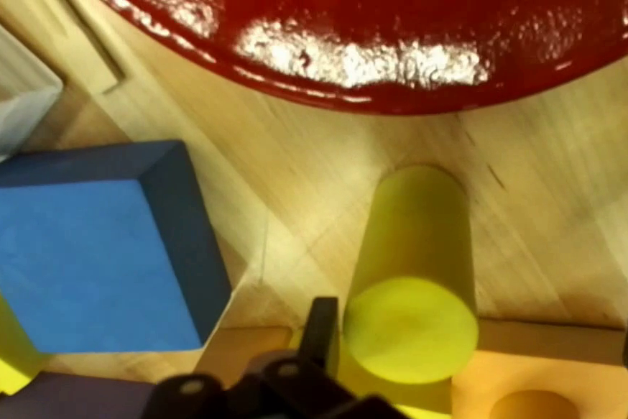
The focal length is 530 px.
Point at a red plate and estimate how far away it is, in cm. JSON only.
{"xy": [387, 78], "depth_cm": 15.9}
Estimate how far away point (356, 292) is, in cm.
14.1
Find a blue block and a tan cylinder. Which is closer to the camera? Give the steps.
Blue block: at (92, 265), depth ≈ 19.2 cm
Tan cylinder: at (533, 417), depth ≈ 21.4 cm
Depths: 19.2 < 21.4
Closer to the camera: blue block
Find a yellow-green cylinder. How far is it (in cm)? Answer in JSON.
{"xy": [412, 331], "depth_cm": 14.4}
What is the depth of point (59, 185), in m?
0.176
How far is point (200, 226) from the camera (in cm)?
21.3
